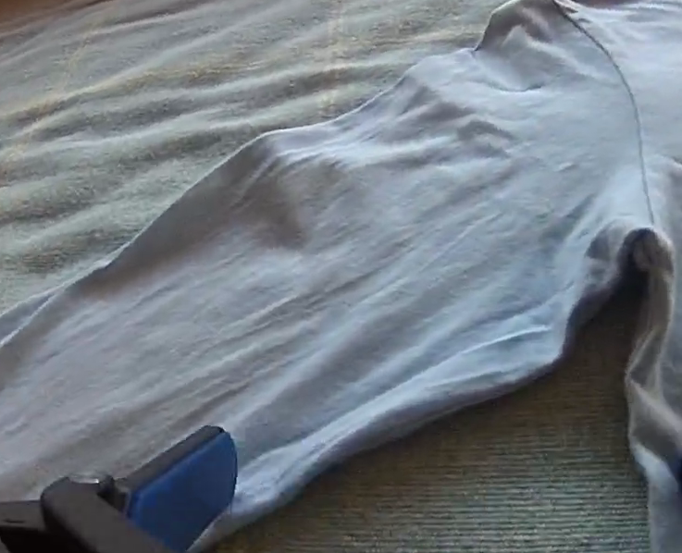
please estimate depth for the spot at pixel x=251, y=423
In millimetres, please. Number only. 170
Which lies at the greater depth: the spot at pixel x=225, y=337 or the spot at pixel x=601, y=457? spot at pixel x=225, y=337
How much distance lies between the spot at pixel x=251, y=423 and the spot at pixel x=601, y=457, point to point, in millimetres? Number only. 85
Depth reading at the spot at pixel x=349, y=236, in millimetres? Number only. 206
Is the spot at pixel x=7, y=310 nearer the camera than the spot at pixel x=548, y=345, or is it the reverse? spot at pixel x=548, y=345
